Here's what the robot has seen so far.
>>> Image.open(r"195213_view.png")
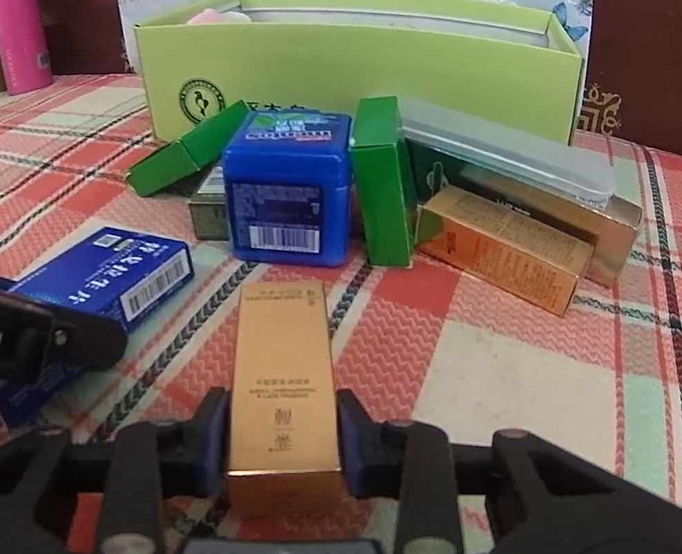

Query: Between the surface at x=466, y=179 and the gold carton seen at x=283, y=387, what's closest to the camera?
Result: The gold carton seen at x=283, y=387
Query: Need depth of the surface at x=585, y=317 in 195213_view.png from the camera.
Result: 8.5 in
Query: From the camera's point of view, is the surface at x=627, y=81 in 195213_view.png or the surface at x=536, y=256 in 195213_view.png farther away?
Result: The surface at x=627, y=81 in 195213_view.png
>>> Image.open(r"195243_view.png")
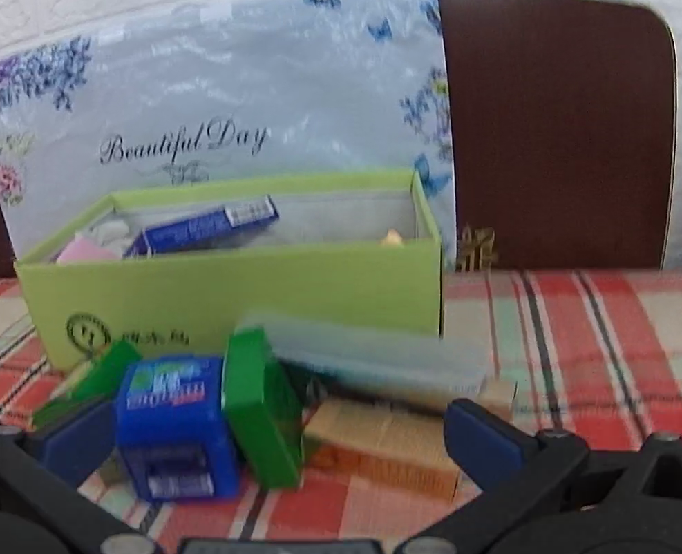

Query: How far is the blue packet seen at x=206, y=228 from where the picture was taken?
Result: 13.2 in
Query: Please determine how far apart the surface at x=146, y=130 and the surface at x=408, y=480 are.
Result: 14.8 in
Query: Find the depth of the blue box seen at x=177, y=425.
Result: 8.2 in
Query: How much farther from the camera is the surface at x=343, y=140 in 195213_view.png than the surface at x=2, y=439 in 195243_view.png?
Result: 5.4 in
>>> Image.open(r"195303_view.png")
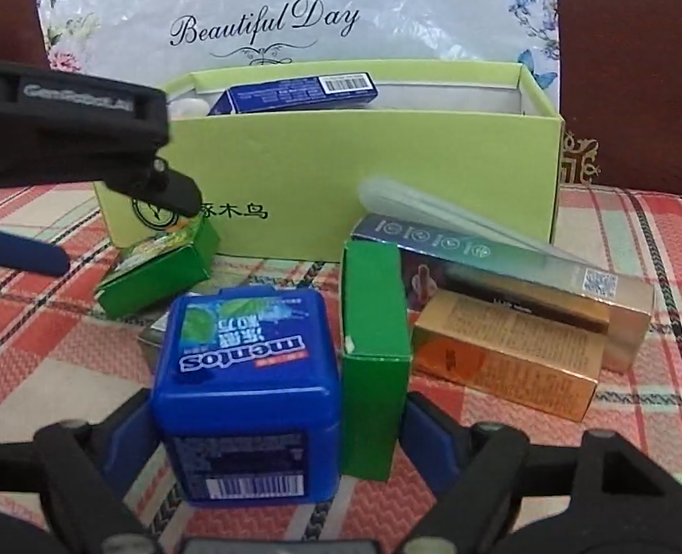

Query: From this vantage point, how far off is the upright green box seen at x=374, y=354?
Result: 4.7 in
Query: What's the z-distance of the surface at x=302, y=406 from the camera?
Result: 4.4 in
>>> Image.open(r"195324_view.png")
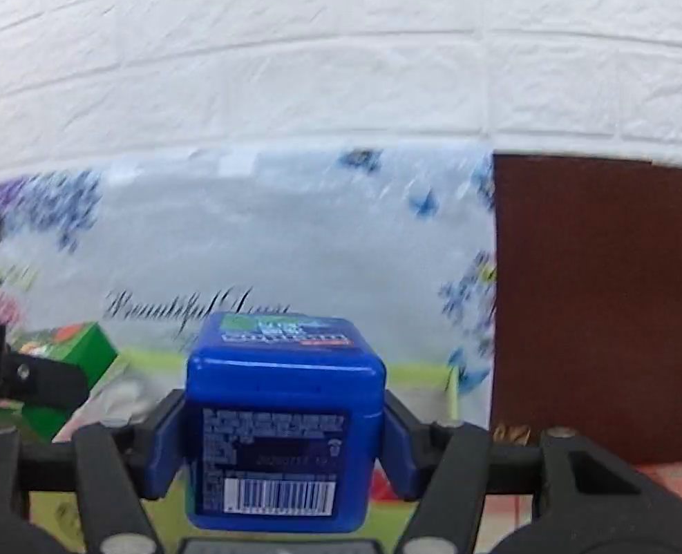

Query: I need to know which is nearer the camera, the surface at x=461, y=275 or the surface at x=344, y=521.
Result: The surface at x=344, y=521
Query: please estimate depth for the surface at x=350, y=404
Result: 4.6 in
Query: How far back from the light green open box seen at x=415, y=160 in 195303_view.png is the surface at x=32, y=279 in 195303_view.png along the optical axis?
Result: 2.2 in
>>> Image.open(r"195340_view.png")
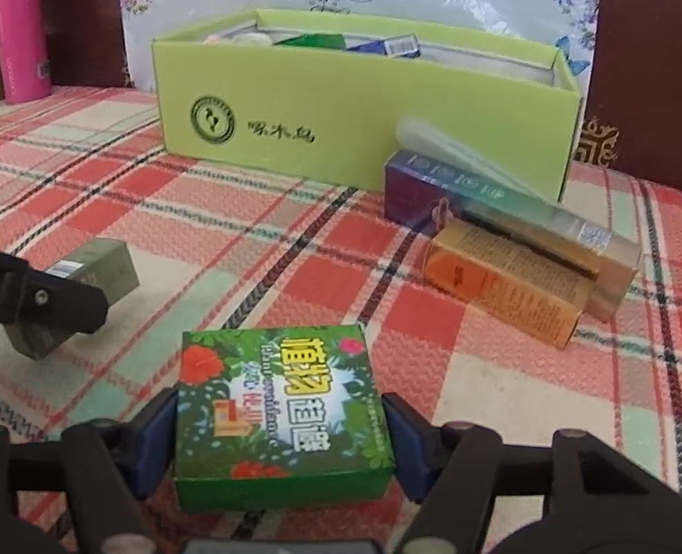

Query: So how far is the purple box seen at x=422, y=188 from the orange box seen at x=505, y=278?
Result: 2.9 in
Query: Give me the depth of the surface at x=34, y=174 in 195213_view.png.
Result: 12.6 in
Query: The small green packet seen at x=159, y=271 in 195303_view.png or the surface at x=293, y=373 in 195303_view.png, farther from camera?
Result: The small green packet seen at x=159, y=271 in 195303_view.png
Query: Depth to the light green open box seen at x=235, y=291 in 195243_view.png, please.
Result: 11.7 in
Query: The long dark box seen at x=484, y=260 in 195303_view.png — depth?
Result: 8.7 in
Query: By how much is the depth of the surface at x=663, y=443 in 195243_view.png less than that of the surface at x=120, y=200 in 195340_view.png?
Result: 8.9 in
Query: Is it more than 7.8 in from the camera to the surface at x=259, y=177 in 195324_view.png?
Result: Yes
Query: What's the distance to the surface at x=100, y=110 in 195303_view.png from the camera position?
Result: 5.4 in
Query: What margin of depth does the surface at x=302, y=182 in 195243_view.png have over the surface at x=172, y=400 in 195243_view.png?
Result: 8.2 in
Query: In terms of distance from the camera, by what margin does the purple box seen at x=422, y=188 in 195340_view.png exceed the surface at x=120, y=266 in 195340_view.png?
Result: 3.2 in
